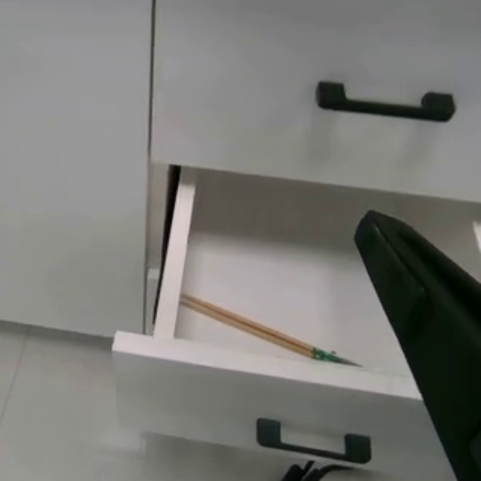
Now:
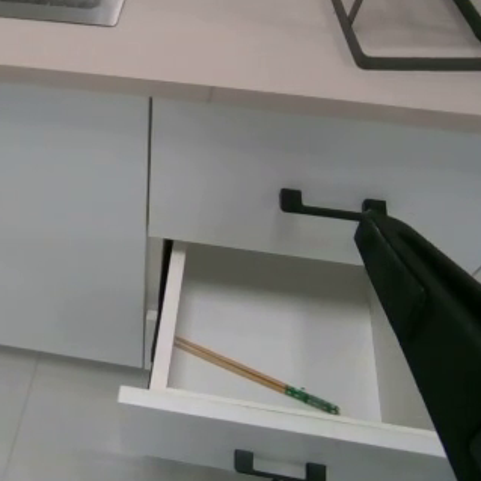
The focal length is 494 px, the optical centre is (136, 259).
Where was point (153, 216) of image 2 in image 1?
[155, 128]
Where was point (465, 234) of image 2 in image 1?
out of view
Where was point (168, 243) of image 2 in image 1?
[174, 175]
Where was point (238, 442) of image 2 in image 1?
[262, 407]
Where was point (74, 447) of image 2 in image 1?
[67, 435]
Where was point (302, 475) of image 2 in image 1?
[340, 450]
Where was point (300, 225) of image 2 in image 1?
[340, 130]
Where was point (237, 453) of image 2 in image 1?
[260, 422]
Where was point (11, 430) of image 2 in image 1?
out of view
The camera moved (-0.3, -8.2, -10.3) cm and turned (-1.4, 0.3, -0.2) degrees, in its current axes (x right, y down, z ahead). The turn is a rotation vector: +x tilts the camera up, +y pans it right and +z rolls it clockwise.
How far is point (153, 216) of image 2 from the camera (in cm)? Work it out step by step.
In image 1: (155, 128)
Lens distortion: small
Without the rotation = (155, 128) rotated by (1.4, -0.3, 0.2) degrees = (153, 115)
Parallax in y = 115 - 216 = -101 px
Pixels from centre = 115 - 259 = -144 px
Depth = (focal length * move down - pixels from centre * move ahead) / parallax = (494 * (-8.2) - (-144) * (-10.3)) / (-101) = (-4050.8 - 1483.2) / (-101) = -5534 / (-101) = 54.8 cm
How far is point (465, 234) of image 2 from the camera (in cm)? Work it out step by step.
In image 1: out of view, so can't triangulate
Estimated depth: about 49.7 cm
